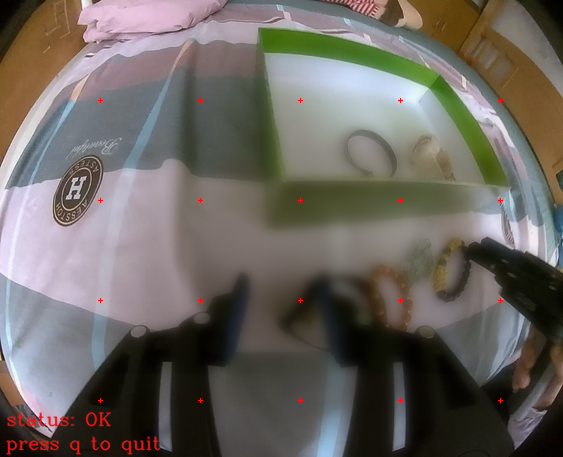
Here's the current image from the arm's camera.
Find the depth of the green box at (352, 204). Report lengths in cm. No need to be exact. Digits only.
13

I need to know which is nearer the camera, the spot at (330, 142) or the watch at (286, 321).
watch at (286, 321)

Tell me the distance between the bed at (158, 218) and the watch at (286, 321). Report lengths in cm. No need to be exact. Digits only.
12

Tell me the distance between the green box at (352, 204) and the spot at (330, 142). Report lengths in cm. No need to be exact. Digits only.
9

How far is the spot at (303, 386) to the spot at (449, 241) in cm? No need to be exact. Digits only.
20

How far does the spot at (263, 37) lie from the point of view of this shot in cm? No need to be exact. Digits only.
17

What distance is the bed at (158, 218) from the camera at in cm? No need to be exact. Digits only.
15

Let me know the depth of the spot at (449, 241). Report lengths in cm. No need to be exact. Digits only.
18

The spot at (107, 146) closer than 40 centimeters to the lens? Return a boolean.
true

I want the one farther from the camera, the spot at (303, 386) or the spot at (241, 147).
spot at (241, 147)

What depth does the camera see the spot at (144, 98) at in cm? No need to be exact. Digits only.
19

